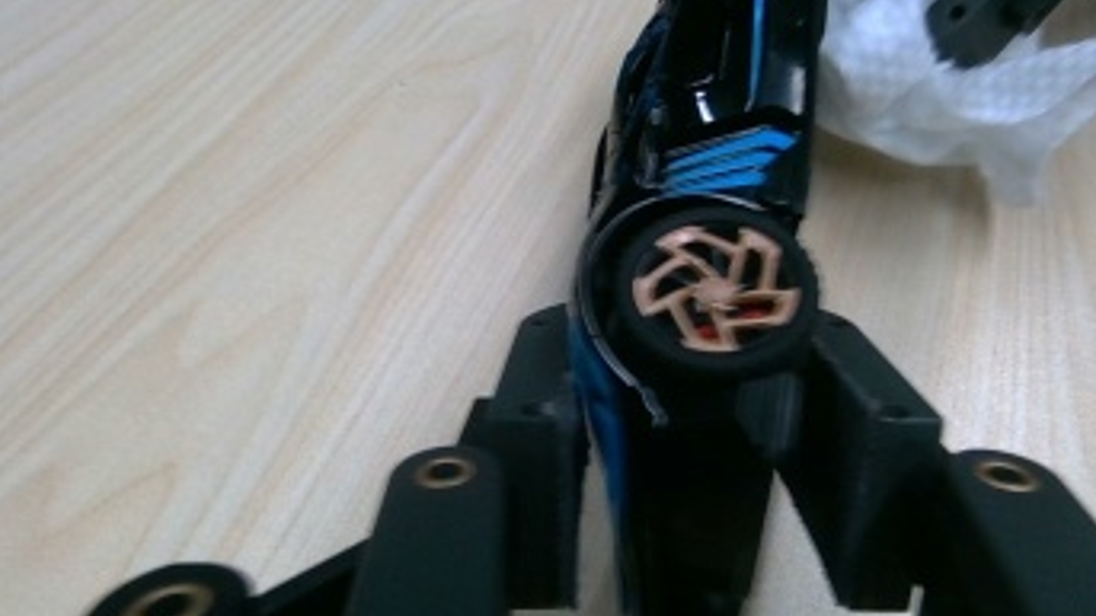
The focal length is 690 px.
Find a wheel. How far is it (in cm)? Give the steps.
Location: (717, 279)
Opposite edges: (615, 293), (816, 293)
Apparent size = 816 − 615 = 201 px
Actual size ≈ 2.3 cm
Depth = focal length × actual size ÷ apparent size = 690 × 2.3 ÷ 201 = 7.9 cm
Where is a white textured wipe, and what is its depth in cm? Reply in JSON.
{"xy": [988, 116], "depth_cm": 12.8}
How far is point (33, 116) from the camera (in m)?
0.190
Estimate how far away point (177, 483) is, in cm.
13.0
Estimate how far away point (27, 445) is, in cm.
13.5
